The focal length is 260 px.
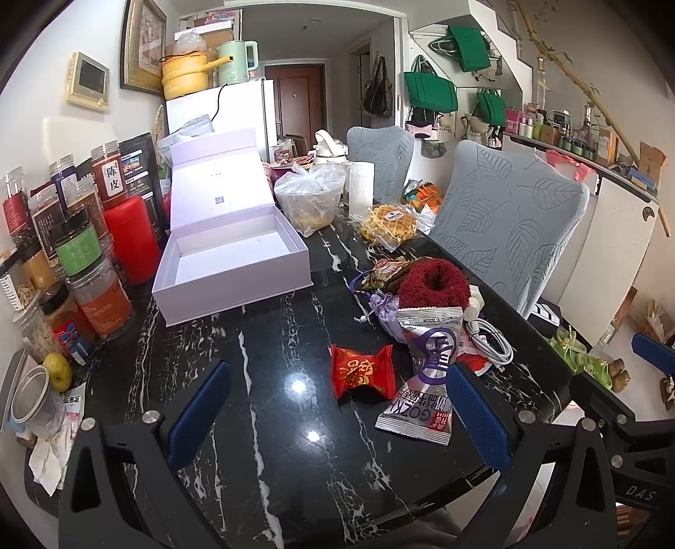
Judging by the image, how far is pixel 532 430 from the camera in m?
0.05

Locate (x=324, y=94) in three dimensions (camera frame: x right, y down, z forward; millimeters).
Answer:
(-172, -2880, 3125)

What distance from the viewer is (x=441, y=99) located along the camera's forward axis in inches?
58.90

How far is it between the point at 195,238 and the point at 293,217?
204 millimetres

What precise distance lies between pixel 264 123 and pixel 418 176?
154.9cm

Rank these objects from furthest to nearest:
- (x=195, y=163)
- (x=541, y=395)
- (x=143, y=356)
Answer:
(x=195, y=163), (x=143, y=356), (x=541, y=395)

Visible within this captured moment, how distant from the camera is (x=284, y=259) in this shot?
33.0 cm

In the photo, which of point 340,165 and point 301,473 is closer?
point 301,473

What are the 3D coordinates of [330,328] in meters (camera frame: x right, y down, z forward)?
(-0.006, 0.050, 0.303)

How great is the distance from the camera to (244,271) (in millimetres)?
314

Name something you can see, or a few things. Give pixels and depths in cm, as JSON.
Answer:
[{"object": "black marble table", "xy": [262, 380], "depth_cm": 24.3}, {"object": "small purple pouch", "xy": [386, 308], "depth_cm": 28.9}]

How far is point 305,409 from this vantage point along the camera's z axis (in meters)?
0.22

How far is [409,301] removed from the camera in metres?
0.24

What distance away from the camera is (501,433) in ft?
0.19

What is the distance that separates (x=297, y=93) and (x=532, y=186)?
391.8 centimetres

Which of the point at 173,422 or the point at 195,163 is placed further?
the point at 195,163

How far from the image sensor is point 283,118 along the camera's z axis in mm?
3309

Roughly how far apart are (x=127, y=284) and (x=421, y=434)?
0.49 m
